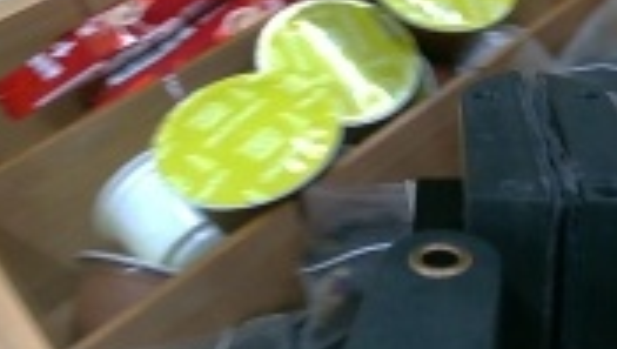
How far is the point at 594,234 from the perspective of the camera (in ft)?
0.238

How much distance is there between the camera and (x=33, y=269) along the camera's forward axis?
0.266 metres

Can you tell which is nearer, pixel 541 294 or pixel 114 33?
pixel 541 294

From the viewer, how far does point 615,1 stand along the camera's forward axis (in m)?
0.237

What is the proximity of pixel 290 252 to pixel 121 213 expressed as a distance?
6.1cm

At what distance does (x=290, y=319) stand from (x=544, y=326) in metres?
0.155

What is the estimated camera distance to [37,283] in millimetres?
271

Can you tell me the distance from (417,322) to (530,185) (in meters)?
0.022

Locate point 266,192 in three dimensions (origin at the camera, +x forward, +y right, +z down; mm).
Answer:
(210, -10, 4)

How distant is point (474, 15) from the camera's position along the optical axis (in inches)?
10.13

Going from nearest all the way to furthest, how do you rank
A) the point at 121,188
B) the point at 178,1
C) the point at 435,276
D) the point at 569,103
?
the point at 435,276
the point at 569,103
the point at 121,188
the point at 178,1

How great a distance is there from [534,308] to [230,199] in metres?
0.139

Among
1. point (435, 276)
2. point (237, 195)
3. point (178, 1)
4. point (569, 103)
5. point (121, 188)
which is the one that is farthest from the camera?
point (178, 1)

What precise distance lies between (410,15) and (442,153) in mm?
49

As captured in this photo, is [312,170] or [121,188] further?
[121,188]

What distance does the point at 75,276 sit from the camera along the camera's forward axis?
27.7 centimetres

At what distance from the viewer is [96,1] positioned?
0.990 ft

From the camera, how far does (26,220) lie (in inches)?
10.01

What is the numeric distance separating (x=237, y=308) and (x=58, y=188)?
0.236 feet

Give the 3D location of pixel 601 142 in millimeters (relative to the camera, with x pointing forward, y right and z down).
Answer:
(83, 33, -3)

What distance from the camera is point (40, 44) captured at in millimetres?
299

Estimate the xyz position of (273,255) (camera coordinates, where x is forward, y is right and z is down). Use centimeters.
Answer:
(22.1, -0.8, 2.2)

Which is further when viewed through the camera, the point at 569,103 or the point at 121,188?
the point at 121,188
